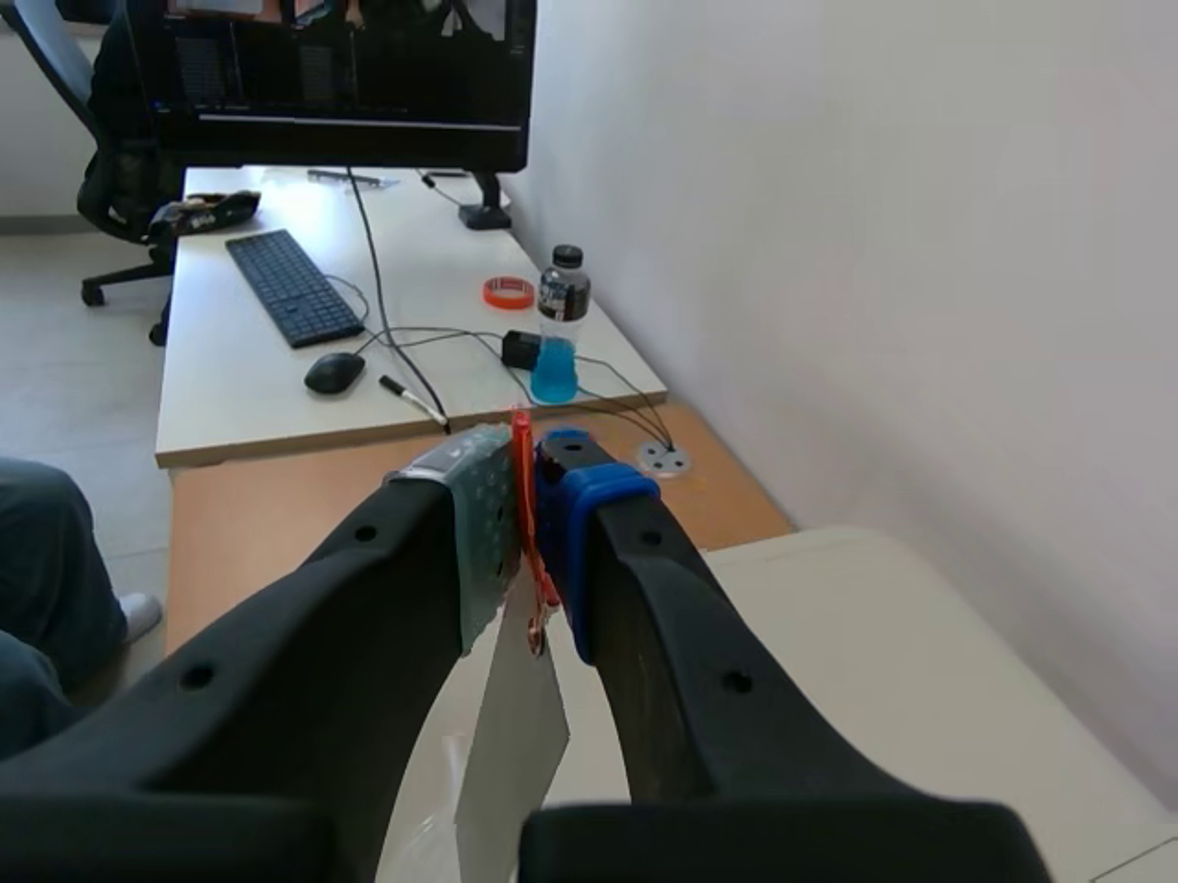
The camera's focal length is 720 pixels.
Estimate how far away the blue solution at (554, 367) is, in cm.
104.7
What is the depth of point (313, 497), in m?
0.86
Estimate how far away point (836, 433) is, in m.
0.83
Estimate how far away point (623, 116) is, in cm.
116.9
